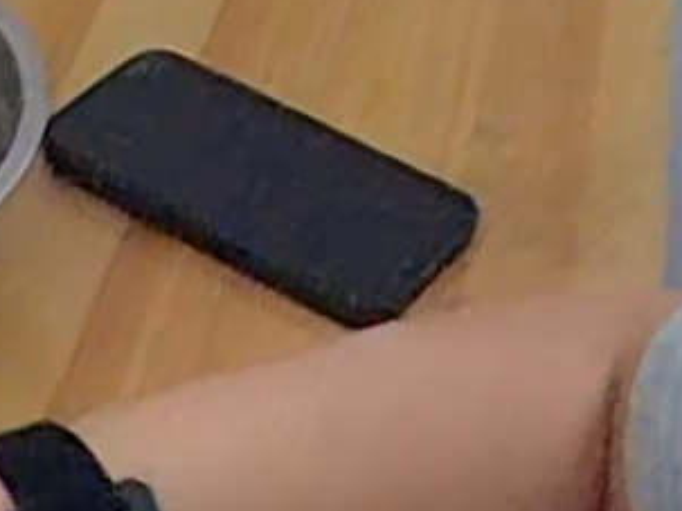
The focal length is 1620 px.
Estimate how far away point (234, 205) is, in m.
0.567
